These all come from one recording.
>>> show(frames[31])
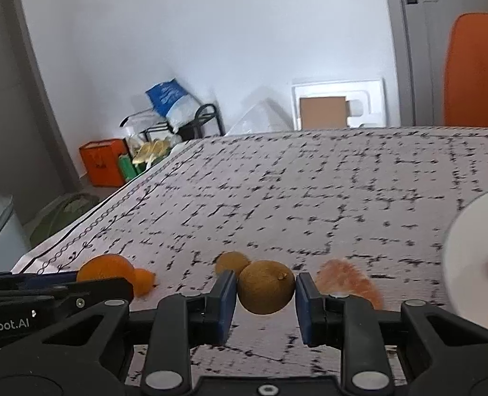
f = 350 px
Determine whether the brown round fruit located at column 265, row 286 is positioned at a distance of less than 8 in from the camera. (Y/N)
Y
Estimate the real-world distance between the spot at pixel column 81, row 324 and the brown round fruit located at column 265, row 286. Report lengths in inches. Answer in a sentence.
The Euclidean distance from the spot at pixel column 81, row 324 to the brown round fruit located at column 265, row 286 measures 2.8 in.
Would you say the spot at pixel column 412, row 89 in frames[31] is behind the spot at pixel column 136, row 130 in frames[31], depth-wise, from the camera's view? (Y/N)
N
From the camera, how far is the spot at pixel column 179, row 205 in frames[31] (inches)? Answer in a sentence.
The distance between the lens and the spot at pixel column 179, row 205 in frames[31] is 16.1 in.
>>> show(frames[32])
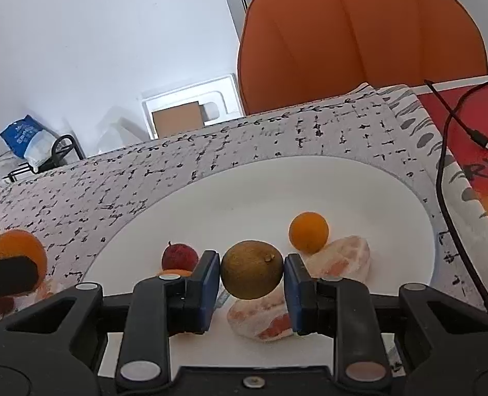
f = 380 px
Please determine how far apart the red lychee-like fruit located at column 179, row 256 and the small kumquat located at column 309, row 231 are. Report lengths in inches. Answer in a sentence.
The direct distance between the red lychee-like fruit located at column 179, row 256 and the small kumquat located at column 309, row 231 works out to 3.3 in.
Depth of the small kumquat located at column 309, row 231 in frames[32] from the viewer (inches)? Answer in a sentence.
From the lens, the small kumquat located at column 309, row 231 in frames[32] is about 8.9 in away.
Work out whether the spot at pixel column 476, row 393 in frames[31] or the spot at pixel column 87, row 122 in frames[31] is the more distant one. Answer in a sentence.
Of the pair the spot at pixel column 476, row 393 in frames[31] and the spot at pixel column 87, row 122 in frames[31], the one farther out is the spot at pixel column 87, row 122 in frames[31].
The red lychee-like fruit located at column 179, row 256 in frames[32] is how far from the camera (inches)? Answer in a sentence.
Looking through the camera, the red lychee-like fruit located at column 179, row 256 in frames[32] is about 9.6 in away.
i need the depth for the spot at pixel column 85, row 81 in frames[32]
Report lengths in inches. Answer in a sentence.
The spot at pixel column 85, row 81 in frames[32] sits 68.9 in from the camera.
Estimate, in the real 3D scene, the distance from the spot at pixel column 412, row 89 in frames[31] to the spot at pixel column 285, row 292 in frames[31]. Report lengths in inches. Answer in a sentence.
As the crow flies, the spot at pixel column 412, row 89 in frames[31] to the spot at pixel column 285, row 292 in frames[31] is 64.0 in.
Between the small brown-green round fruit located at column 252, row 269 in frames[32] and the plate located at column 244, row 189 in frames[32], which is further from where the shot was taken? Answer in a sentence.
From the camera's viewpoint, the farther of the plate located at column 244, row 189 in frames[32] and the small brown-green round fruit located at column 252, row 269 in frames[32] is the plate.
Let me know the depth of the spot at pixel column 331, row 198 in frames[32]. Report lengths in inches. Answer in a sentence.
Relative to the camera, the spot at pixel column 331, row 198 in frames[32] sits at a depth of 9.8 in.
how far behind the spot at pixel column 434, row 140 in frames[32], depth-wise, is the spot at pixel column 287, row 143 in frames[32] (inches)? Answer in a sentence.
Measured from the camera, the spot at pixel column 287, row 143 in frames[32] sits behind the spot at pixel column 434, row 140 in frames[32] by 3.7 in.
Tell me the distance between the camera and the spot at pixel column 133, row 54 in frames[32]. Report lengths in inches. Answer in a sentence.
Measured from the camera, the spot at pixel column 133, row 54 in frames[32] is 65.2 in away.
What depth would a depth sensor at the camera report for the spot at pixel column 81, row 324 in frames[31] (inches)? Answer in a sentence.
The camera sees the spot at pixel column 81, row 324 in frames[31] at a depth of 3.1 in.
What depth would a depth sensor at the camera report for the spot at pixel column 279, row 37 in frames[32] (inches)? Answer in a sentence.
The spot at pixel column 279, row 37 in frames[32] appears at a camera distance of 25.6 in.
